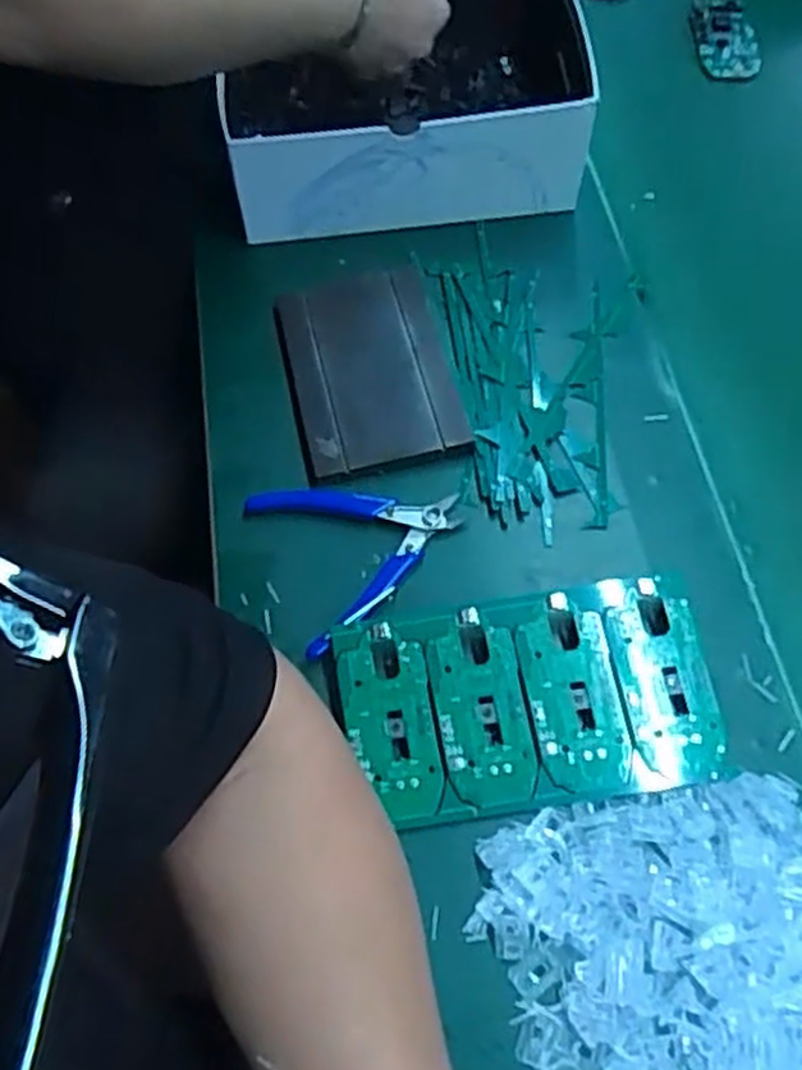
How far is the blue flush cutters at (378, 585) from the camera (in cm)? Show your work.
Edges: (245, 500), (459, 500)
Physical span ≈ 12.3 cm
Apparent span = 459 - 245 = 214 px
Focal length ≈ 890 px
Depth = focal length × physical span / apparent span = 890 × 12.3 / 214 = 51.2 cm
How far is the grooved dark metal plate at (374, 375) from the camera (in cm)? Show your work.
Edges: (351, 275), (392, 465)
Physical span ≈ 12.4 cm
Apparent span = √((392 - 351)² + (465 - 275)²) = 194 px
Depth = focal length × physical span / apparent span = 890 × 12.4 / 194 = 56.9 cm
